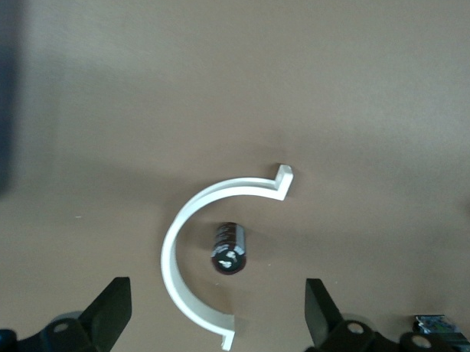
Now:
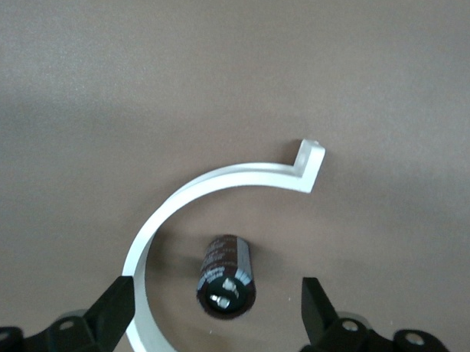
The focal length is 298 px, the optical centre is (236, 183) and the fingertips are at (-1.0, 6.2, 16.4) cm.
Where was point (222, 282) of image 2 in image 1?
[226, 253]
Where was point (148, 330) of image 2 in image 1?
[177, 281]
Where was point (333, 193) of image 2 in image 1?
[300, 198]
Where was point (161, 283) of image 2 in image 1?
[186, 252]
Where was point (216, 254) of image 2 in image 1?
[223, 235]
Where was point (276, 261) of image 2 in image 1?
[262, 239]
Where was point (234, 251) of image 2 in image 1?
[234, 234]
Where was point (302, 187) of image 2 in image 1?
[278, 197]
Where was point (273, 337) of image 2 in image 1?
[258, 289]
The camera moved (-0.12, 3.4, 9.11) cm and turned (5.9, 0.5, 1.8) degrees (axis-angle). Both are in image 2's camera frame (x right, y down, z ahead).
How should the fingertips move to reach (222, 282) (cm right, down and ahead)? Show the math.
Same point in image 1: (226, 253)
Lens distortion: small
With the camera's turn undone = (226, 253) rotated by (-5.9, -0.5, -1.8) degrees = (226, 287)
Shift in y = 287 - 282 = 5 px, too small to triangulate
Depth by eye ≈ 14.0 cm
Right of the camera = (x - centre x) · depth / focal length = (222 - 236) · 14.0 / 298 = -0.7 cm
Down from the camera = (y - centre y) · depth / focal length = (282 - 183) · 14.0 / 298 = 4.7 cm
From the fingertips = (right, down, depth) - fingertips = (-0.7, 4.7, 14.0) - (-1.0, 6.2, 16.4) = (0.3, -1.5, -2.4) cm
Is that point where the fingertips would close? maybe
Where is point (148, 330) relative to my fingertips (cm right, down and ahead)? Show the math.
Same point in image 1: (177, 281)
Lens distortion: small
With the camera's turn undone = (177, 281) rotated by (-5.9, -0.5, -1.8) degrees = (176, 318)
Shift in x = 176 - 148 = 28 px
Pixels from centre = 176 - 236 = -60 px
Depth = (focal length · move right - pixels from centre · move ahead) / shift = (298 · (-0.12) - (-60) · 9.11) / 28 = (-35.76 - (-546.6)) / 28 = 510.84 / 28 = 18.2 cm
Right of the camera ≈ -5.5 cm
Down from the camera ≈ 9.1 cm
From the fingertips = (right, down, depth) - fingertips = (-5.5, 9.1, 18.2) - (-1.0, 6.2, 16.4) = (-4.5, 2.9, 1.8) cm
Is that point where the fingertips would close? no
